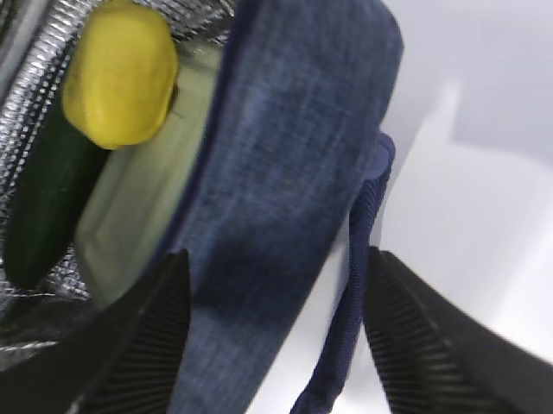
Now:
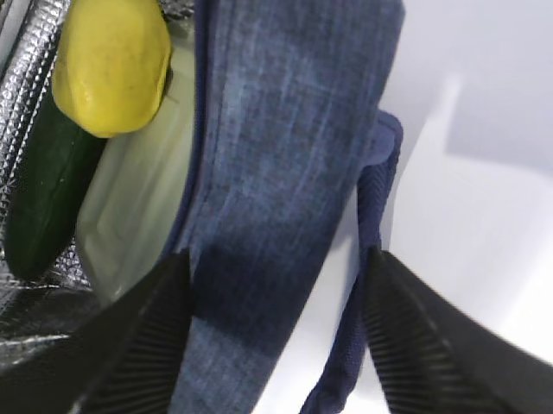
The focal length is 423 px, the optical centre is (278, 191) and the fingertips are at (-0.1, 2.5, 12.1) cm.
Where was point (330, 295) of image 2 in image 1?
[320, 303]
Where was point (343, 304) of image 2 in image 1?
[333, 311]
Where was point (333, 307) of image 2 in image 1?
[323, 314]
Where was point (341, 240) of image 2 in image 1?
[336, 248]
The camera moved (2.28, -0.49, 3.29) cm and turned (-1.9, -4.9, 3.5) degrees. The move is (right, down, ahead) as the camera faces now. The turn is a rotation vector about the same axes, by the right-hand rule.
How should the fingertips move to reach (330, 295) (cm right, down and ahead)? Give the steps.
In image 1: (320, 303)
Lens distortion: small
Without the rotation = (320, 303) rotated by (1.9, 4.9, -3.5) degrees = (363, 286)
Shift in x = 363 - 330 = 33 px
Pixels from centre = 363 - 278 = 85 px
Depth = (focal length * move right - pixels from centre * move ahead) / shift = (423 * 2.28 - 85 * 3.29) / 33 = (964.44 - 279.65) / 33 = 684.79 / 33 = 20.8 cm
Right of the camera = (x - centre x) * depth / focal length = (330 - 278) * 20.8 / 423 = 2.6 cm
Down from the camera = (y - centre y) * depth / focal length = (295 - 191) * 20.8 / 423 = 5.1 cm
From the fingertips = (right, down, depth) - fingertips = (2.6, 5.1, 20.8) - (-0.1, 2.5, 12.1) = (2.7, 2.6, 8.7) cm
If I closed now, would that point be between the fingertips? no
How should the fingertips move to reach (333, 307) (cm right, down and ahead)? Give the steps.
In image 1: (323, 314)
Lens distortion: small
Without the rotation = (323, 314) rotated by (1.9, 4.9, -3.5) degrees = (366, 296)
Shift in x = 366 - 333 = 33 px
Pixels from centre = 366 - 278 = 88 px
Depth = (focal length * move right - pixels from centre * move ahead) / shift = (423 * 2.28 - 88 * 3.29) / 33 = (964.44 - 289.52) / 33 = 674.92 / 33 = 20.5 cm
Right of the camera = (x - centre x) * depth / focal length = (333 - 278) * 20.5 / 423 = 2.7 cm
Down from the camera = (y - centre y) * depth / focal length = (307 - 191) * 20.5 / 423 = 5.6 cm
From the fingertips = (right, down, depth) - fingertips = (2.7, 5.6, 20.5) - (-0.1, 2.5, 12.1) = (2.8, 3.1, 8.4) cm
If I closed now, would that point be between the fingertips? no
